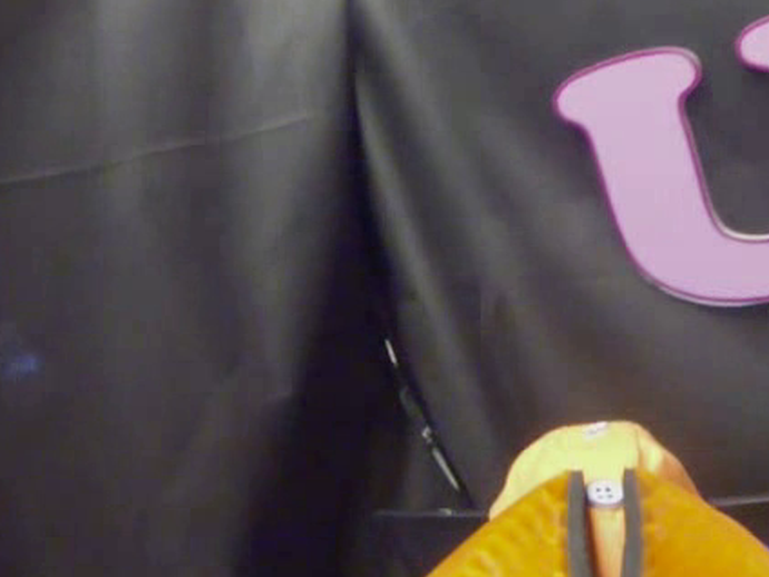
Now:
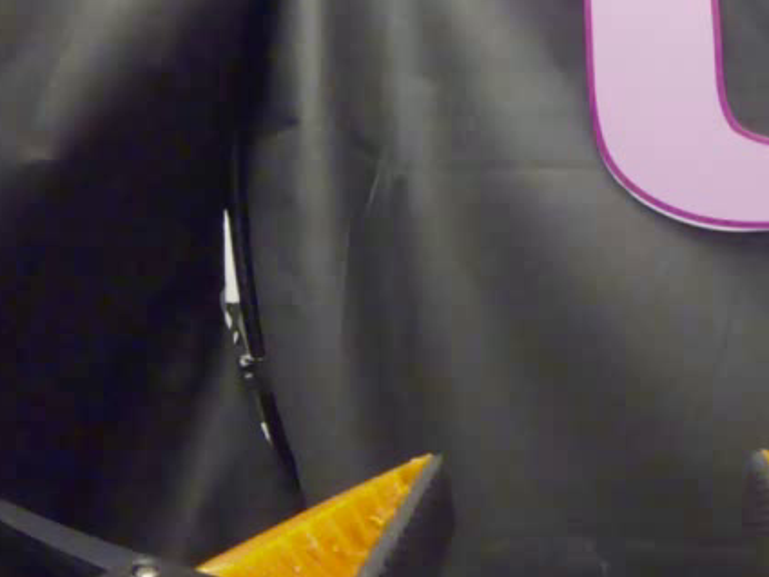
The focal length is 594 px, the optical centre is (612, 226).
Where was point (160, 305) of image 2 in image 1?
[368, 420]
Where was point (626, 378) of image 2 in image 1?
[683, 409]
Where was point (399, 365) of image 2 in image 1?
[531, 419]
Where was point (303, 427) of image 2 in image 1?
[476, 470]
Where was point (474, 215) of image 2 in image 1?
[558, 316]
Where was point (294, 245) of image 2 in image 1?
[444, 367]
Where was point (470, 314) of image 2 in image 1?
[571, 380]
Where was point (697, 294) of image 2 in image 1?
[721, 352]
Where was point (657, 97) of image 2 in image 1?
[663, 218]
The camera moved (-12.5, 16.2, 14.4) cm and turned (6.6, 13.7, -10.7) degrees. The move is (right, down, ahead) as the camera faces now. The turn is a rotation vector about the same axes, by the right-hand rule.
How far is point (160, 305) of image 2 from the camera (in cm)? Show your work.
Match in image 1: (368, 420)
Lens distortion: too large to triangulate
Depth by eye ~ 28.3 cm
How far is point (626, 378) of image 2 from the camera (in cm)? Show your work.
Match in image 1: (683, 409)
Lens distortion: too large to triangulate
Depth by eye ~ 42.9 cm
